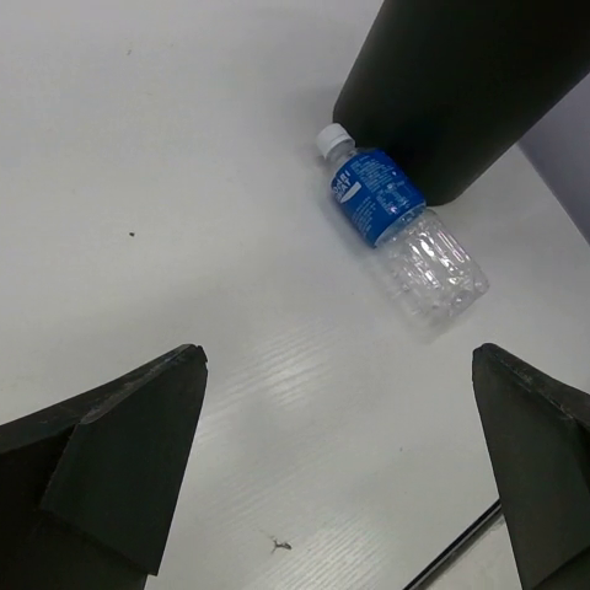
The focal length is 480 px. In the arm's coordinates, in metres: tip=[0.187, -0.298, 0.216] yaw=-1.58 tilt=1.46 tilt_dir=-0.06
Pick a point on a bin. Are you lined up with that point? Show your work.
Bin: pixel (478, 87)
Where the gripper would land if lowered straight down: (211, 480)
Gap right in the picture: about 0.134 m
Gap up in the picture: about 0.279 m
Picture right, in the arm's axes = (cos(yaw), sin(yaw)) = (cos(-1.58), sin(-1.58)) = (-0.009, -1.000)
Picture up, in the arm's axes = (-sin(yaw), cos(yaw)) = (1.000, -0.009)
Move = gap right * picture right + gap up * picture up = 0.134 * (-0.009, -1.000) + 0.279 * (1.000, -0.009) = (0.278, -0.137) m
New position = tip + move = (0.187, -0.298) + (0.278, -0.137) = (0.465, -0.435) m
Distance to move = sqrt(0.278^2 + (-0.137)^2) = 0.310 m
Lined up (within 0.02 m)? 0.310 >= 0.02, so no
